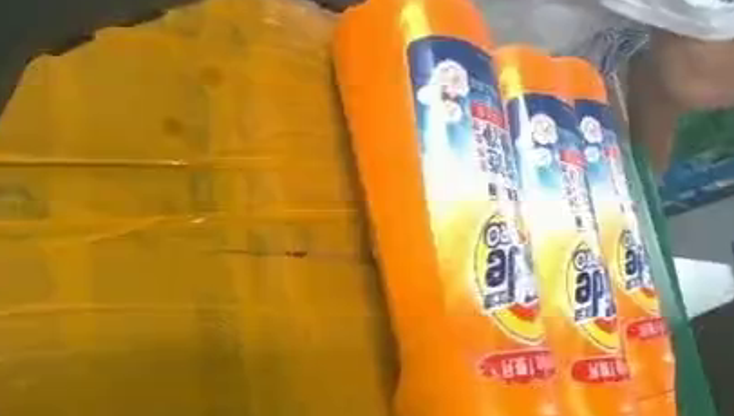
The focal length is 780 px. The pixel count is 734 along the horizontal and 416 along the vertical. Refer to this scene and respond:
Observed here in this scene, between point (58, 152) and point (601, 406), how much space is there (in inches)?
11.54

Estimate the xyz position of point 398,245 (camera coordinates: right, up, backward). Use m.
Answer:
(0.016, -0.017, -0.372)

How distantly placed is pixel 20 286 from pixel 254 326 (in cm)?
9.4

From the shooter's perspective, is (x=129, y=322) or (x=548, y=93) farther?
(x=548, y=93)

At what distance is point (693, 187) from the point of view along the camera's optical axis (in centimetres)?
250.1

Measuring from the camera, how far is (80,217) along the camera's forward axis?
287 millimetres

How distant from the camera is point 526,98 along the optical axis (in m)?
0.455

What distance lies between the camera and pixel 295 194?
14.76 inches

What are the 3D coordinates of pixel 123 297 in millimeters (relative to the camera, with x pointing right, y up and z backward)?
(-83, -31, -291)

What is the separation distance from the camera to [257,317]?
33.3 centimetres

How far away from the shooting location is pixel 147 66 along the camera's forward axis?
0.330 metres

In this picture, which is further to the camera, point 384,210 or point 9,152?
point 384,210

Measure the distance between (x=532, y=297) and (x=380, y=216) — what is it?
8.5 centimetres

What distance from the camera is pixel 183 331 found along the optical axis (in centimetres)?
30.4

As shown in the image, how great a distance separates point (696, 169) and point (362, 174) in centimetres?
240.4

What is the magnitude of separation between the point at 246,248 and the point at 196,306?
1.47 inches

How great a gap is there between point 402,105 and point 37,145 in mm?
167

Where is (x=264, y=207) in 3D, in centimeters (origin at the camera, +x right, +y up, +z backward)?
(-4.4, 0.1, -35.7)

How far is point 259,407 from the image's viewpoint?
31.9 cm

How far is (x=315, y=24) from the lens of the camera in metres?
0.430
